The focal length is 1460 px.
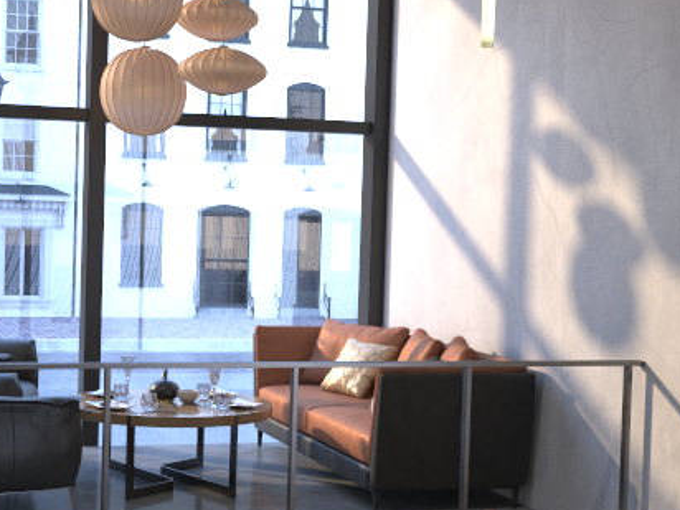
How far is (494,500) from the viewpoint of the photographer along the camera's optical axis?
24.8 ft

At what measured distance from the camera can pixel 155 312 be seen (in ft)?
86.4

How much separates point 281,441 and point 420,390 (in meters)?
1.64

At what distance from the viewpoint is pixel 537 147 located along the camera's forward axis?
7.42 m

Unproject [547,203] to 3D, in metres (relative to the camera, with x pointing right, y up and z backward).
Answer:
(1.03, 0.25, -7.31)

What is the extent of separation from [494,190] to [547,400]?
1.24 meters

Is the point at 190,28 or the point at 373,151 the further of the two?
the point at 373,151

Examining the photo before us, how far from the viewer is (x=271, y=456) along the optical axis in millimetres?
8659

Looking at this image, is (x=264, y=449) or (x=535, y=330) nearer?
(x=535, y=330)

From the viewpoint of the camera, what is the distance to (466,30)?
826 cm

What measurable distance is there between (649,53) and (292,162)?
816 inches

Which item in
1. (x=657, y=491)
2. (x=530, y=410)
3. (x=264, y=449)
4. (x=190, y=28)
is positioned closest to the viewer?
(x=657, y=491)

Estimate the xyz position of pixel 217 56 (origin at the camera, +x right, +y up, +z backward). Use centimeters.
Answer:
(-63, 101, -746)

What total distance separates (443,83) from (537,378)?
2.04 m

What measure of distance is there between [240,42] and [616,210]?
67.3ft

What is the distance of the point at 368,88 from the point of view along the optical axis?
9.42 m

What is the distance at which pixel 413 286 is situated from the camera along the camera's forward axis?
8917 millimetres

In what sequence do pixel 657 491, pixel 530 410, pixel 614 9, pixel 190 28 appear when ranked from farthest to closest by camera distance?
pixel 190 28 → pixel 530 410 → pixel 614 9 → pixel 657 491

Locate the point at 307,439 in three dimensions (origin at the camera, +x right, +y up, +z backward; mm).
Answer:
(-178, -1013, -8020)

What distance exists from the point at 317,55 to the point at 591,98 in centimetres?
2052

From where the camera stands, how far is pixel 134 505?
7.11 m

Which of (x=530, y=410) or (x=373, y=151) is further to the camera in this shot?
(x=373, y=151)

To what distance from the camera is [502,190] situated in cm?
779
